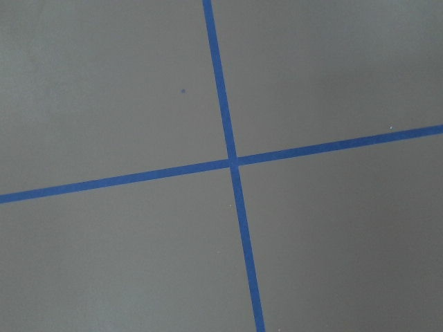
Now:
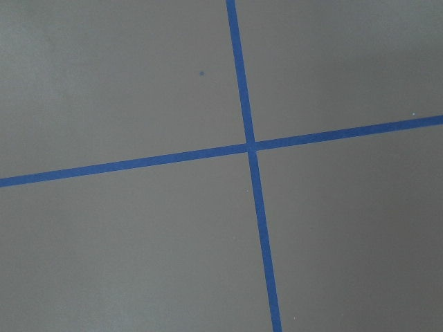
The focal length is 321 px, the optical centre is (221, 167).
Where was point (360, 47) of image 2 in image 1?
[338, 63]
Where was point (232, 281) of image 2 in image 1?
[217, 295]
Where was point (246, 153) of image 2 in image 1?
[228, 169]
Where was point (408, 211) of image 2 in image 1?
[387, 223]
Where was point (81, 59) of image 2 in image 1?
[64, 79]
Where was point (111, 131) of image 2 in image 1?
[94, 148]
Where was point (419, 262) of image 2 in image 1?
[400, 272]
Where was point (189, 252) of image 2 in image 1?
[174, 267]
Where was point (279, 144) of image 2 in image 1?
[261, 159]
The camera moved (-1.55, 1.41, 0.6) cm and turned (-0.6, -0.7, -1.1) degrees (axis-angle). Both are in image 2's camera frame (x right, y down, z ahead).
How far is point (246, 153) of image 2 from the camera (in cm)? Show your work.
Same point in image 1: (228, 169)
Lens distortion: small
With the camera's turn undone = (228, 169) rotated by (0.6, 0.7, 1.1) degrees = (232, 166)
Parallax in x = 232 - 246 = -14 px
Pixels from centre = 232 - 221 = 11 px
Depth = (focal length · move right - pixels from centre · move ahead) / parallax = (321 · (-1.55) - 11 · 0.6) / (-14) = (-497.55 - 6.6) / (-14) = -504.15 / (-14) = 36.0 cm
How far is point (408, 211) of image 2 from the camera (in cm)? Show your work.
Same point in image 1: (387, 223)
Lens distortion: small
With the camera's turn undone = (387, 223) rotated by (0.6, 0.7, 1.1) degrees = (391, 223)
Parallax in x = 391 - 408 = -17 px
Pixels from centre = 391 - 221 = 170 px
Depth = (focal length · move right - pixels from centre · move ahead) / parallax = (321 · (-1.55) - 170 · 0.6) / (-17) = (-497.55 - 102) / (-17) = -599.55 / (-17) = 35.3 cm
